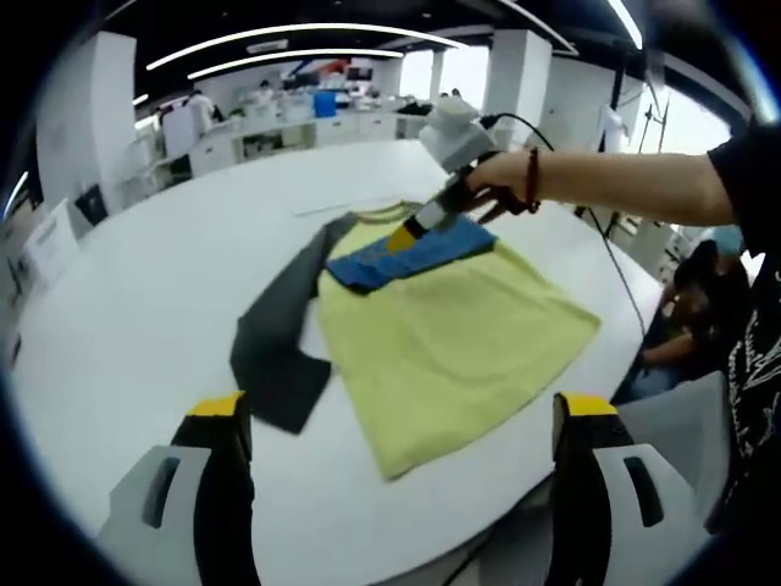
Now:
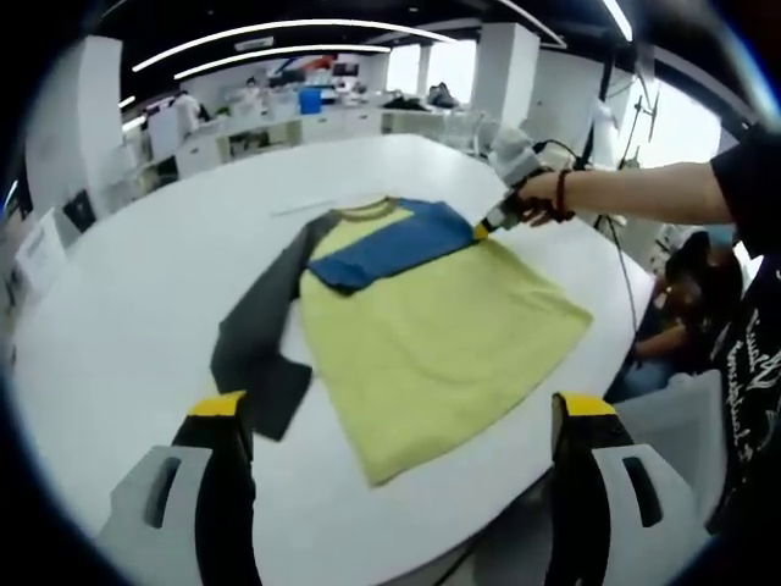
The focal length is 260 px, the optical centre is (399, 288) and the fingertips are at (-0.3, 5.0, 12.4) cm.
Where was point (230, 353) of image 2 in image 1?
[249, 348]
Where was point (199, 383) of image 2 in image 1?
[216, 378]
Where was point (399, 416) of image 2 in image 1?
[414, 412]
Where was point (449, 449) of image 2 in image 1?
[462, 445]
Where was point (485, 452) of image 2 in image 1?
[496, 448]
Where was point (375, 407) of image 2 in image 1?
[391, 403]
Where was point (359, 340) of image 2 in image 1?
[375, 338]
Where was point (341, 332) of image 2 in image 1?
[358, 330]
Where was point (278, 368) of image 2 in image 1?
[298, 363]
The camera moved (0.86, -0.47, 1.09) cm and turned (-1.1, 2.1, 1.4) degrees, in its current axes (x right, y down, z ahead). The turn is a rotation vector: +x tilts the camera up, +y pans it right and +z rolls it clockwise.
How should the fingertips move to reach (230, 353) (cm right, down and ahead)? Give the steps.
In image 1: (249, 348)
Lens distortion: too large to triangulate
Depth by eye ~ 24.2 cm
Right of the camera ~ -19.2 cm
Down from the camera ~ 7.3 cm
Offset = (right, down, depth) - fingertips = (-19.2, 7.3, 24.2) - (-0.3, 5.0, 12.4) = (-18.9, 2.3, 11.8) cm
Between the fingers? no
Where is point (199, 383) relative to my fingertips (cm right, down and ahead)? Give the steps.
In image 1: (216, 378)
Lens distortion: too large to triangulate
Depth by eye ~ 20.8 cm
Right of the camera ~ -22.0 cm
Down from the camera ~ 10.5 cm
Offset = (right, down, depth) - fingertips = (-22.0, 10.5, 20.8) - (-0.3, 5.0, 12.4) = (-21.7, 5.5, 8.4) cm
Between the fingers? no
